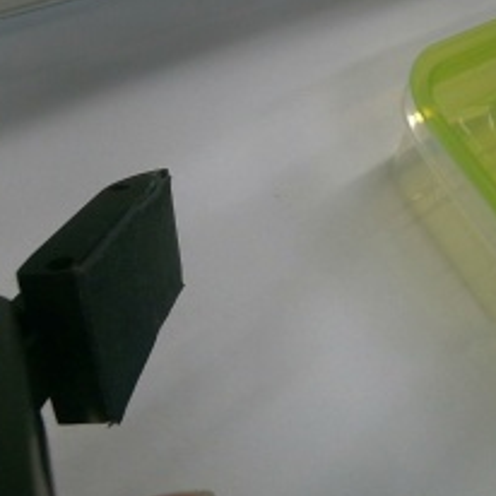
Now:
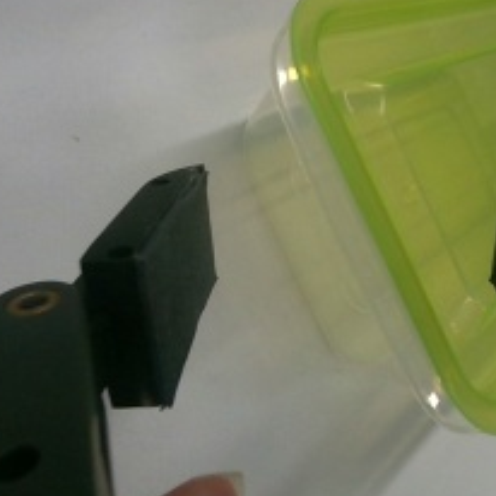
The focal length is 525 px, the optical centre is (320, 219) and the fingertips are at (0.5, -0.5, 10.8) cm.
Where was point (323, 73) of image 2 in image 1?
[441, 111]
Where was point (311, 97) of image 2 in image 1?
[435, 131]
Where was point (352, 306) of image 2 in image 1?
out of view
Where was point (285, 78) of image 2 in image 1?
[413, 120]
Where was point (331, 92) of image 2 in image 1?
[449, 124]
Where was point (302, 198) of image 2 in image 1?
[447, 206]
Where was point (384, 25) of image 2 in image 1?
[484, 62]
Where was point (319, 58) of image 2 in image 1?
[435, 101]
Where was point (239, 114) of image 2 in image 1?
[387, 153]
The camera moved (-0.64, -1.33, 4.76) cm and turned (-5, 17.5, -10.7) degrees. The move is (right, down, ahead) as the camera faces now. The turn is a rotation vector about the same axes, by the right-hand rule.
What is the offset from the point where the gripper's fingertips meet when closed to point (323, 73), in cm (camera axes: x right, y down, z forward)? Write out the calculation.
Same point in image 1: (441, 111)
Lens distortion: small
Without the rotation = (441, 111) rotated by (5, -17.5, 10.7) degrees = (302, 75)
Shift in x = 302 − 323 = -21 px
Pixels from centre = 302 − 320 = -18 px
Depth = (focal length × move right − pixels from centre × move ahead) ÷ shift = (525 × (-0.64) − (-18) × 4.76) ÷ (-21) = (-336 − (-85.68)) ÷ (-21) = -250.32 ÷ (-21) = 11.9 cm
Right of the camera = (x − centre x) × depth ÷ focal length = (323 − 320) × 11.9 ÷ 525 = 0.1 cm
Down from the camera = (y − centre y) × depth ÷ focal length = (73 − 219) × 11.9 ÷ 525 = -3.3 cm
From the fingertips = (right, down, depth) − fingertips = (0.1, -3.3, 11.9) − (0.5, -0.5, 10.8) = (-0.4, -2.8, 1.1) cm
If I closed now, would that point be between the fingertips? no
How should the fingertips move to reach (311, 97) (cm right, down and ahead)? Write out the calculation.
Same point in image 1: (435, 131)
Lens distortion: small
Without the rotation = (435, 131) rotated by (5, -17.5, 10.7) degrees = (293, 94)
Shift in x = 293 − 311 = -18 px
Pixels from centre = 293 − 320 = -27 px
Depth = (focal length × move right − pixels from centre × move ahead) ÷ shift = (525 × (-0.64) − (-27) × 4.76) ÷ (-18) = (-336 − (-128.52)) ÷ (-18) = -207.48 ÷ (-18) = 11.5 cm
Right of the camera = (x − centre x) × depth ÷ focal length = (311 − 320) × 11.5 ÷ 525 = -0.2 cm
Down from the camera = (y − centre y) × depth ÷ focal length = (97 − 219) × 11.5 ÷ 525 = -2.7 cm
From the fingertips = (right, down, depth) − fingertips = (-0.2, -2.7, 11.5) − (0.5, -0.5, 10.8) = (-0.7, -2.2, 0.7) cm
If I closed now, would that point be between the fingertips? no
